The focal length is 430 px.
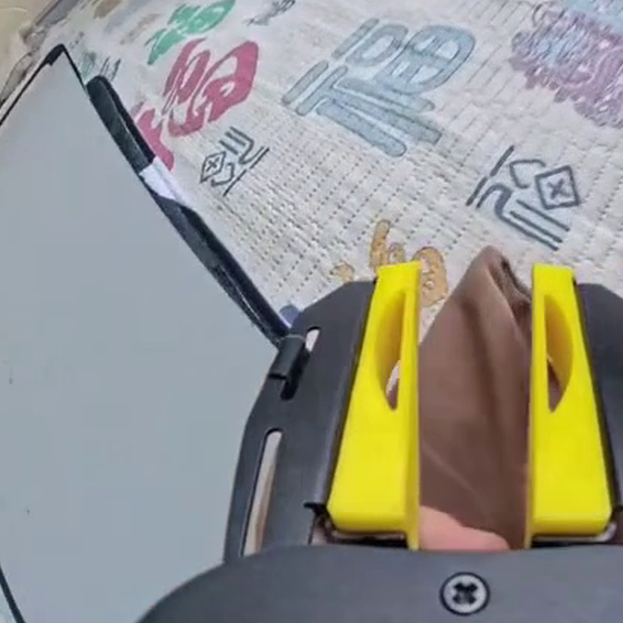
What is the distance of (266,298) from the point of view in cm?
38.6

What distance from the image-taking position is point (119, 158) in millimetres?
594

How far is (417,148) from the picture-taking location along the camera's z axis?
14.57 inches

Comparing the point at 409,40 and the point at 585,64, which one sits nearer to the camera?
the point at 585,64

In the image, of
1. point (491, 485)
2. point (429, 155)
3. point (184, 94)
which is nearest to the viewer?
point (491, 485)

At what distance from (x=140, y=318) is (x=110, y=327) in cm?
5.5

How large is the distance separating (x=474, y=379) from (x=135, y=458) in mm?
321

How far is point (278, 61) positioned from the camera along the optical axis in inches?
20.76

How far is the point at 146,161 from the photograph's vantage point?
1.834 feet

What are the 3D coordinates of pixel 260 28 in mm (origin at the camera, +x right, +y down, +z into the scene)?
(-112, -427, 593)

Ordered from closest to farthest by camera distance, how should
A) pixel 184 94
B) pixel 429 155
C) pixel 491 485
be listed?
pixel 491 485, pixel 429 155, pixel 184 94

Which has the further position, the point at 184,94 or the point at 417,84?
the point at 184,94

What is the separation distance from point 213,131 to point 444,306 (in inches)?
15.43

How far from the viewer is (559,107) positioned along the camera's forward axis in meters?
0.311

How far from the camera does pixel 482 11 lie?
40.0 centimetres

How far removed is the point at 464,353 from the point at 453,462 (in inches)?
2.87

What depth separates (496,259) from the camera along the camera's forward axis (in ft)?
0.945

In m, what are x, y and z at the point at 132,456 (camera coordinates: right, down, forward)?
(-0.179, 0.137, 0.404)

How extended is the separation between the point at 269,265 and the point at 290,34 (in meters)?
0.375

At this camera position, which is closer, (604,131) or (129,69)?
(604,131)

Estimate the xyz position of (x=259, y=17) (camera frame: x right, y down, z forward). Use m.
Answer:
(-0.122, -0.461, 0.611)

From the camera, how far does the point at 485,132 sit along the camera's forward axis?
1.116ft

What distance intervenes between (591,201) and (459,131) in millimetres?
144
